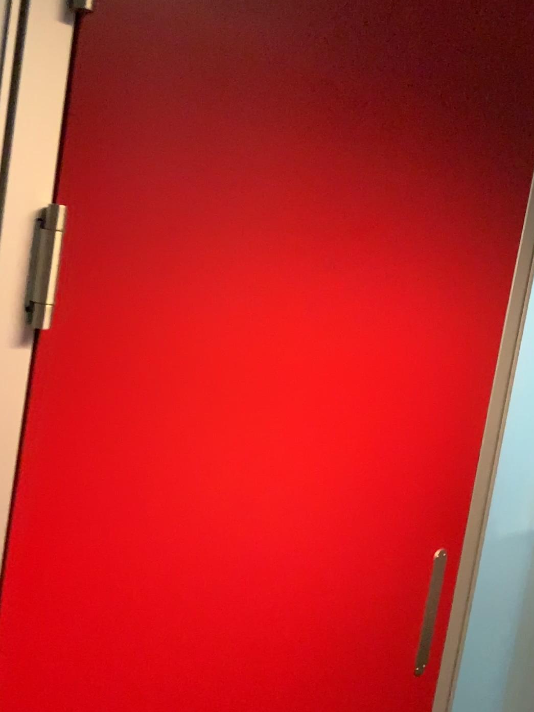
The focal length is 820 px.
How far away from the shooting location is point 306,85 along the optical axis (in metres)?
1.00

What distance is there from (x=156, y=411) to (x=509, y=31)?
85cm

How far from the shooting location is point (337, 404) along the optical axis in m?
1.18

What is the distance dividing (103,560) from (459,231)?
0.76 metres

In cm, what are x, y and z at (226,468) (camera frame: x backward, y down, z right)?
(-104, 14, -5)

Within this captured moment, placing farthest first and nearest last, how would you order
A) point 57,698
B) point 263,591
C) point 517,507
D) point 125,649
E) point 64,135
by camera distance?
1. point 517,507
2. point 263,591
3. point 125,649
4. point 57,698
5. point 64,135

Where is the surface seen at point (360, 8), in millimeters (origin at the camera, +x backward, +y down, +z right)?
(-1033, -445, 120)

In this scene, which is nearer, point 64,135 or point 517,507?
point 64,135

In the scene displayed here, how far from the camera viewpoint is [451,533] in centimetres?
147

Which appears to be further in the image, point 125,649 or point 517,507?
point 517,507

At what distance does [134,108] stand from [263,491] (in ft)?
1.75

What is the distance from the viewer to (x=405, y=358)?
4.19 feet

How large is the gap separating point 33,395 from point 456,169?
77cm

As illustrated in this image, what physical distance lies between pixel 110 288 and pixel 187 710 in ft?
1.90

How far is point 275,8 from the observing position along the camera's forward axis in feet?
3.05

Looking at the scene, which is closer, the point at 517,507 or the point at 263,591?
the point at 263,591

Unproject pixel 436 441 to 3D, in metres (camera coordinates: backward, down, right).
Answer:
(-1.39, 0.14, 0.28)

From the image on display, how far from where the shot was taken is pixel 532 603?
198cm

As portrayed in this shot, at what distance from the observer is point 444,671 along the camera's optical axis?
1573 millimetres

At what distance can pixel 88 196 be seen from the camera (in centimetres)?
81

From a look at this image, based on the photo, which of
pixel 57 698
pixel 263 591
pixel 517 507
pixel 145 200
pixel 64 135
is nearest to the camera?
pixel 64 135

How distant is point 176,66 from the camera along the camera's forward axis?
0.85 m

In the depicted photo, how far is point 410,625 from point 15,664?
0.79 meters
